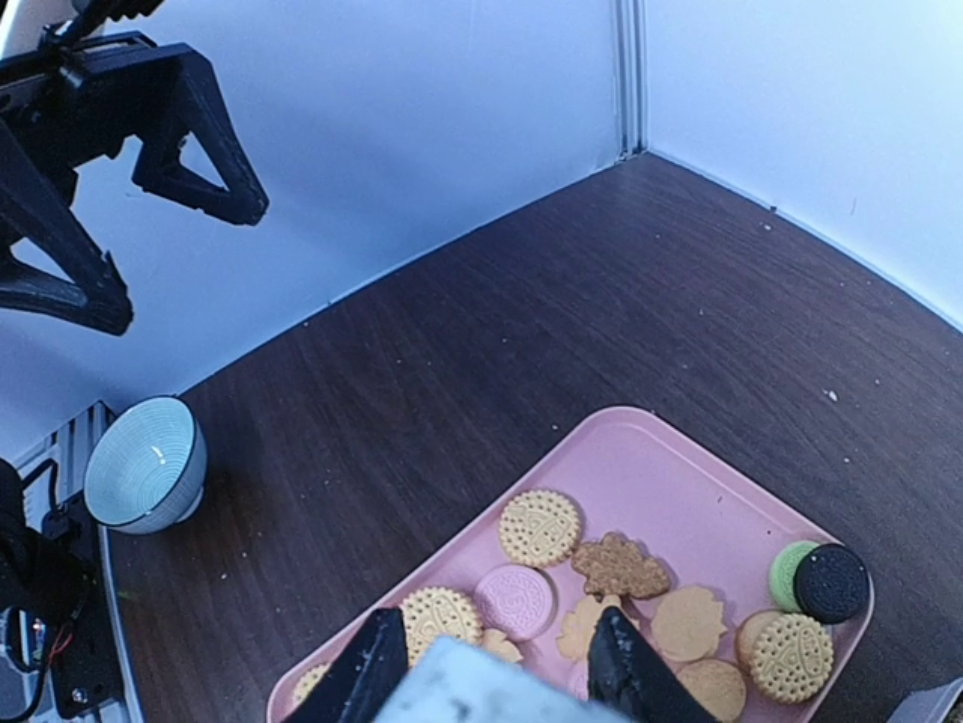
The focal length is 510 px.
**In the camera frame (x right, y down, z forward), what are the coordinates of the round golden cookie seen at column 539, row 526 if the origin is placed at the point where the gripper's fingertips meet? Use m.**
(0.027, 0.042, 0.190)

